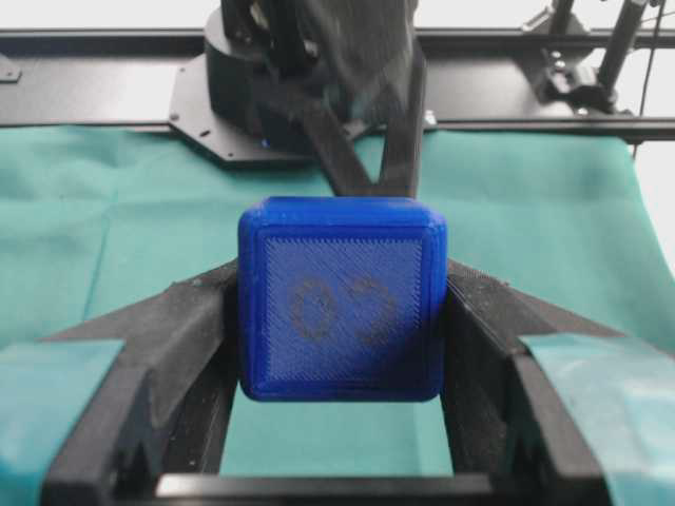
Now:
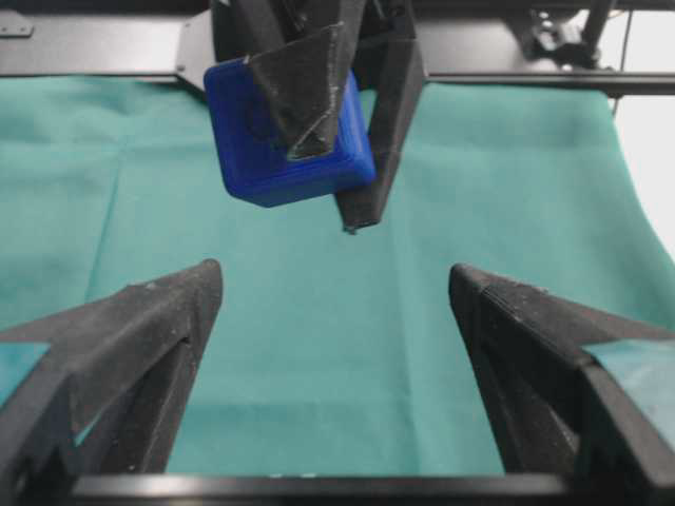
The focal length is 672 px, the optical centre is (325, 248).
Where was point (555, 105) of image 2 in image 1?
[570, 153]
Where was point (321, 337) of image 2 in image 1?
[322, 418]
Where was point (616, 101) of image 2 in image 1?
[635, 148]
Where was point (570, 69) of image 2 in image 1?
[585, 113]
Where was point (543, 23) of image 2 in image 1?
[556, 64]
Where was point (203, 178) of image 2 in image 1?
[196, 237]
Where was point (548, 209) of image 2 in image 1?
[567, 268]
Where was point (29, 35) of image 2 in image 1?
[16, 80]
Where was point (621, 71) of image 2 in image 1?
[641, 115]
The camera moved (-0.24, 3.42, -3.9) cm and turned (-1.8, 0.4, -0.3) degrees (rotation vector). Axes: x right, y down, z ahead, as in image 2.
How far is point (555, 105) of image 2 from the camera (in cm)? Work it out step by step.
Match in image 1: (570, 153)
Lens distortion: small
Corrected for the turn = (570, 153) rotated by (1.8, -0.4, 0.3) degrees = (566, 133)
Disparity in y = 133 - 105 = 28 px
Pixels from centre = 133 - 248 = -115 px
Depth = (focal length · move down - pixels from centre · move ahead) / disparity = (672 · 3.42 - (-115) · (-3.9)) / 28 = (2298.24 - 448.5) / 28 = 1849.74 / 28 = 66.1 cm
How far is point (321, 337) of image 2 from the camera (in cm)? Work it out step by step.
Match in image 1: (322, 418)
Lens distortion: small
Corrected for the turn = (322, 418) rotated by (1.8, -0.4, 0.3) degrees = (317, 396)
Disparity in y = 396 - 337 = 59 px
Pixels from centre = 396 - 248 = 148 px
Depth = (focal length · move down - pixels from centre · move ahead) / disparity = (672 · 3.42 - 148 · (-3.9)) / 59 = (2298.24 - (-577.2)) / 59 = 2875.44 / 59 = 48.7 cm
